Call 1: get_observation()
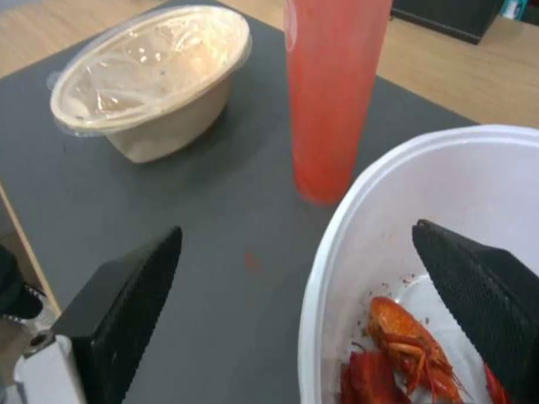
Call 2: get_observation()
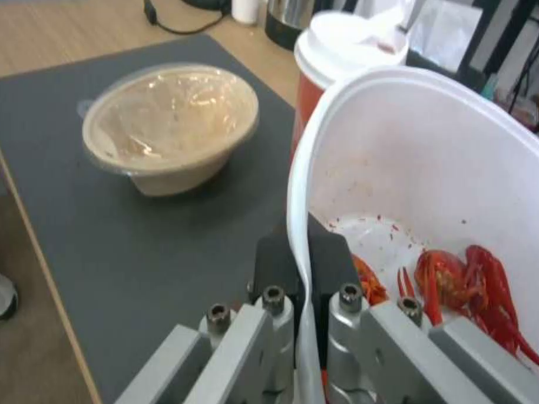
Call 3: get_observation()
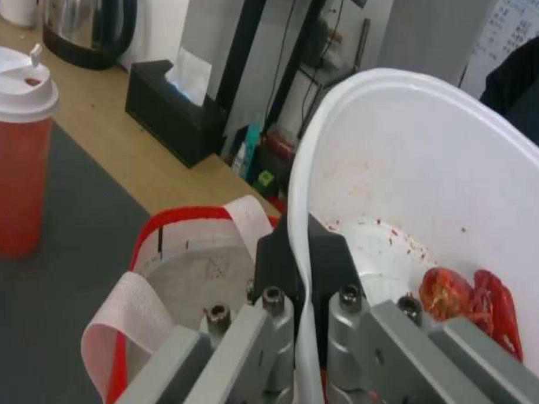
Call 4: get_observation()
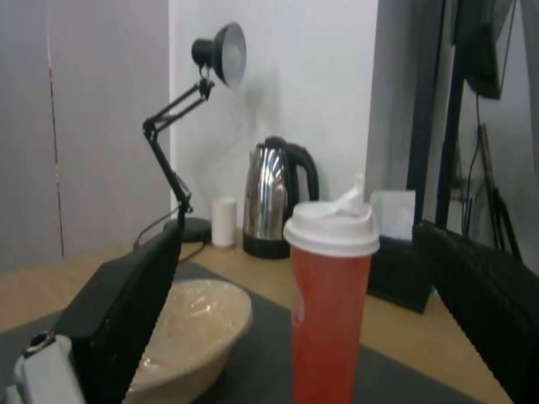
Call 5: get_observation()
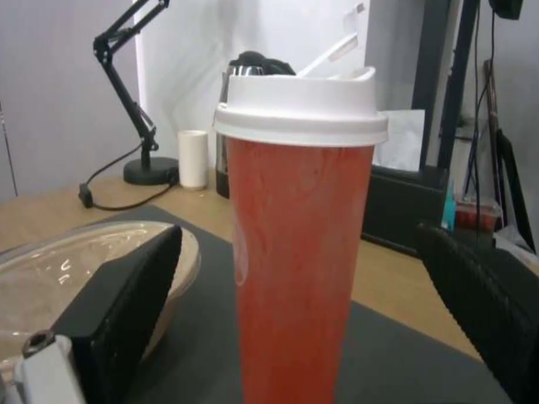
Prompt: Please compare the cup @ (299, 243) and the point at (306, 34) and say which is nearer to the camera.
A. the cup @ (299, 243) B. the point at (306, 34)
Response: A

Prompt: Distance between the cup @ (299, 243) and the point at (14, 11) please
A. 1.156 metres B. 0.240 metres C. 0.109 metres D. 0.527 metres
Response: A

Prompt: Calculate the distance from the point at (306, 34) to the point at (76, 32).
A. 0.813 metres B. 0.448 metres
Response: A

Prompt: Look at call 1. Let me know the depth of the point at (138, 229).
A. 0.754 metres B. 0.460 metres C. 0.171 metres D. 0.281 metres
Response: D

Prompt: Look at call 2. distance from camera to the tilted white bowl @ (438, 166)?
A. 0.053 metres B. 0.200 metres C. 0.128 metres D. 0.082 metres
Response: B

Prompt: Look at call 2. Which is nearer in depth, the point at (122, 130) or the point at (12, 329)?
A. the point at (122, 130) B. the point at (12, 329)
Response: A

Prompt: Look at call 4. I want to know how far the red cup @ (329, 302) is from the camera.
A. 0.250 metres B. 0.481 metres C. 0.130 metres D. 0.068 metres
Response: A

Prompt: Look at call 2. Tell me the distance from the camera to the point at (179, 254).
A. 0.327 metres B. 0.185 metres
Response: A

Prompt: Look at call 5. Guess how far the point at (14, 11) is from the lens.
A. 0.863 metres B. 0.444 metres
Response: A

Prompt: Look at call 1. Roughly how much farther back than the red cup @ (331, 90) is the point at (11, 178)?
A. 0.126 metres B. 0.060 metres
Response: A

